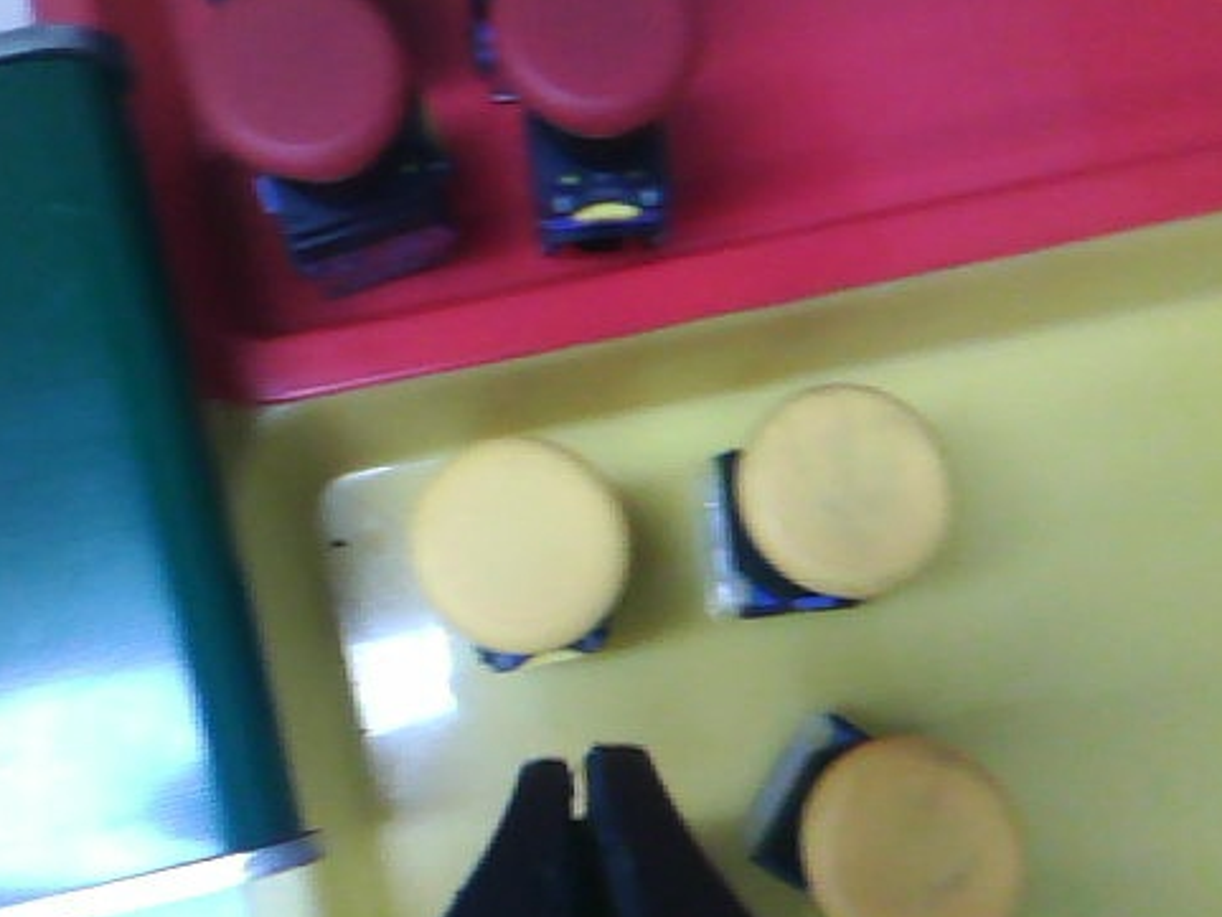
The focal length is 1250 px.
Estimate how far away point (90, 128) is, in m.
0.23
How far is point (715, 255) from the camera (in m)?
0.27
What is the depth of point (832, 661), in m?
0.29
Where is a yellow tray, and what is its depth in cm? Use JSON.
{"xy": [1149, 628], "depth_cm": 29.5}
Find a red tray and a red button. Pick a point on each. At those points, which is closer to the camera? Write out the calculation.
Red tray: at (913, 102), depth ≈ 31.1 cm
Red button: at (590, 8), depth ≈ 22.9 cm
Depths: 22.9 < 31.1
Answer: red button
